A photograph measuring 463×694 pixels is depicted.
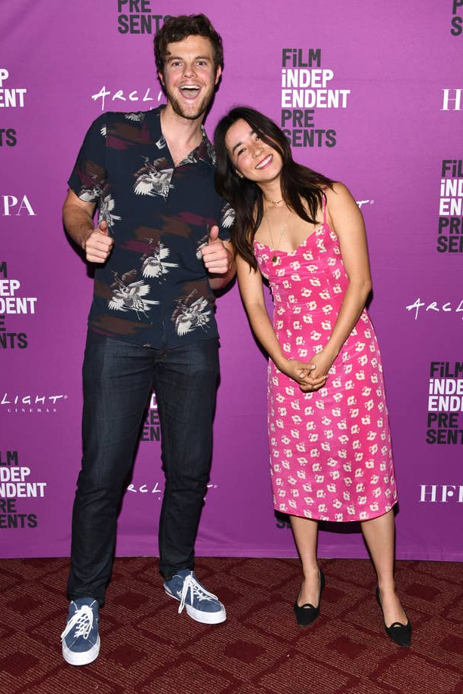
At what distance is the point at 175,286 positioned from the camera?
238 cm

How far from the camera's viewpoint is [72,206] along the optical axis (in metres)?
2.44

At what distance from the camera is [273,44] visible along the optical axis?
271cm

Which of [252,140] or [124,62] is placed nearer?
[252,140]

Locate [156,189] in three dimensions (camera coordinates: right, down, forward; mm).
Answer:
(-233, -489, 2322)

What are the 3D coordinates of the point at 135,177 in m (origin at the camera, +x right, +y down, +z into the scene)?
(-0.30, -0.52, 2.31)

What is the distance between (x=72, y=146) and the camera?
2786 millimetres

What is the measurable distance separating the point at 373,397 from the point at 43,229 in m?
1.40

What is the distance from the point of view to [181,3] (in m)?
2.68

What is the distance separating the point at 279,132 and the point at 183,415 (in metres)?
0.96

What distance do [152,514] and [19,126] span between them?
163 cm

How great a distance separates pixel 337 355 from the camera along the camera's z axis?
2.40m

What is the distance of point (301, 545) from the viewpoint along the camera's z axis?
8.77 feet

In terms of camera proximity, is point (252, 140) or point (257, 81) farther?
point (257, 81)

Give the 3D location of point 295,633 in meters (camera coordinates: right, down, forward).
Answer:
(0.22, 0.98, 2.56)

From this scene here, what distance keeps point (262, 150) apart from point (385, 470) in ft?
3.64

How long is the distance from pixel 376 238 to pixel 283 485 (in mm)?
1011

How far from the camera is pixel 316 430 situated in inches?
96.1

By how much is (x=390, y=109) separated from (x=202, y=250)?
1039mm

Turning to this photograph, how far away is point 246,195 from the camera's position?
2.43m
